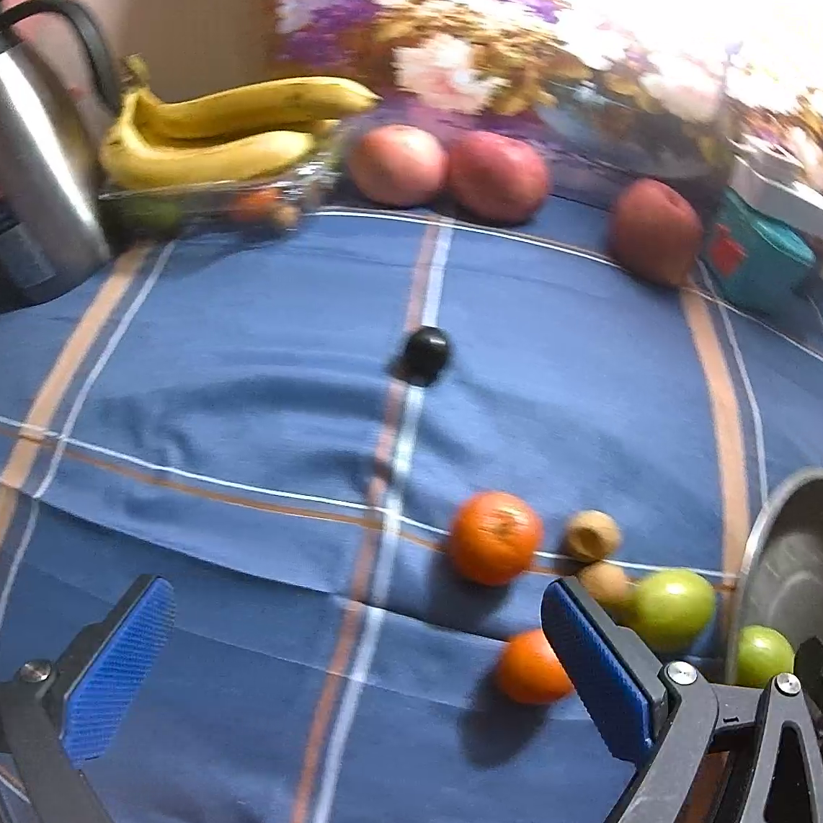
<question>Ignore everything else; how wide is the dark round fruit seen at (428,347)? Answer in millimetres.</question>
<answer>approx. 24 mm</answer>
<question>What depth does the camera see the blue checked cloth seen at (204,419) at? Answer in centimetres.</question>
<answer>approx. 23.0 cm</answer>
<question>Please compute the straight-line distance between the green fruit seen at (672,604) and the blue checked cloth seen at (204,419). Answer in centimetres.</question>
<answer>approx. 24.9 cm</answer>
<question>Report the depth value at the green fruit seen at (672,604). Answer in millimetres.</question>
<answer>approx. 145 mm</answer>
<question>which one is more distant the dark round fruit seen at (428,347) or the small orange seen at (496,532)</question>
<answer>the dark round fruit</answer>
